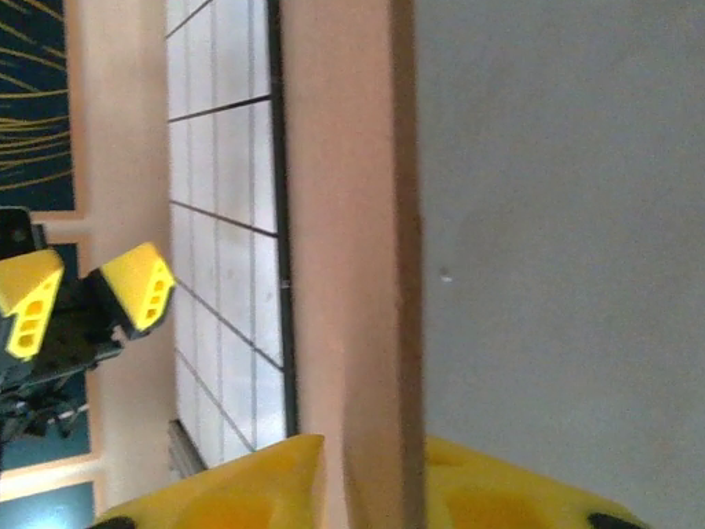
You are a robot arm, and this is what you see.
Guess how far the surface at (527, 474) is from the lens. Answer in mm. about 73 mm
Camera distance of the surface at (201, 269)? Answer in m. about 0.592 m
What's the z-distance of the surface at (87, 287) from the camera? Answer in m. about 0.401 m
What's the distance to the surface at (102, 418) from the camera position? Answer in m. about 0.771 m
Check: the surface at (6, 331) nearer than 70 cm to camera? yes
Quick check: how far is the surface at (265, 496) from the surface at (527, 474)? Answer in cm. about 3.5 cm
